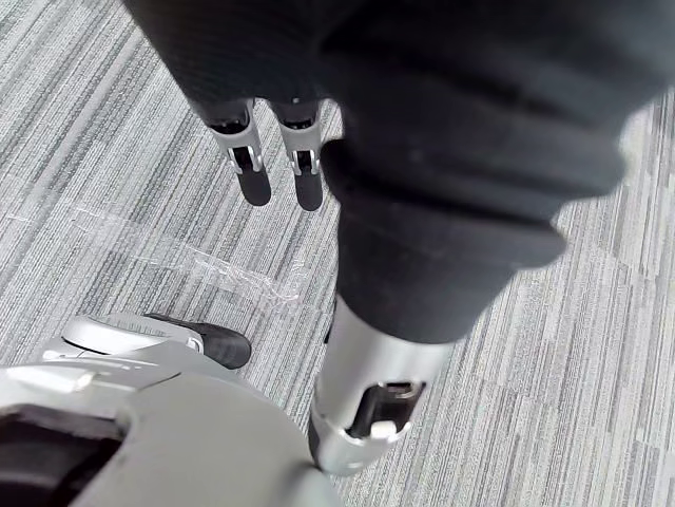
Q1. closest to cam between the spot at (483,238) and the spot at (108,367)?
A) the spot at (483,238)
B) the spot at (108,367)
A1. A) the spot at (483,238)

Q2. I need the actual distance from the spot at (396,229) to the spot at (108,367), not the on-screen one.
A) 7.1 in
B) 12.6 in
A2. A) 7.1 in

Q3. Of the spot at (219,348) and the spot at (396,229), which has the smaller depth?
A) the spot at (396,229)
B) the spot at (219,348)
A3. A) the spot at (396,229)

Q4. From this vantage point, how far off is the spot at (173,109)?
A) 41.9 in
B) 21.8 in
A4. B) 21.8 in

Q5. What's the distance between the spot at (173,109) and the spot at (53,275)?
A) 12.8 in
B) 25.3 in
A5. A) 12.8 in

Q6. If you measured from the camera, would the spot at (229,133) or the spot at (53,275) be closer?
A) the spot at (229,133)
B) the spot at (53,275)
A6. A) the spot at (229,133)

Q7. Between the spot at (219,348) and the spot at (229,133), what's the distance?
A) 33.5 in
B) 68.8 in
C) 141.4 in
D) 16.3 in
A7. D) 16.3 in

